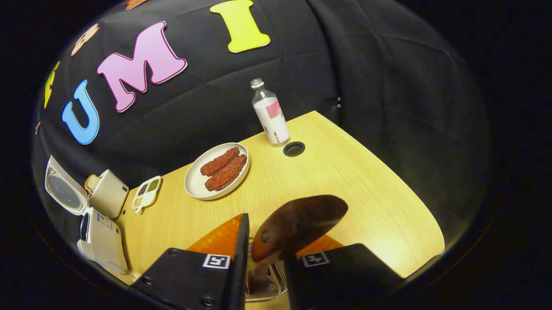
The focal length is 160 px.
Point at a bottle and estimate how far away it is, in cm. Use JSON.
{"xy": [265, 102], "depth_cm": 35.4}
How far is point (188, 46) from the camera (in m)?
0.415
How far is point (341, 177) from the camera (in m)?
0.265
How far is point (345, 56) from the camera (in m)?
0.528
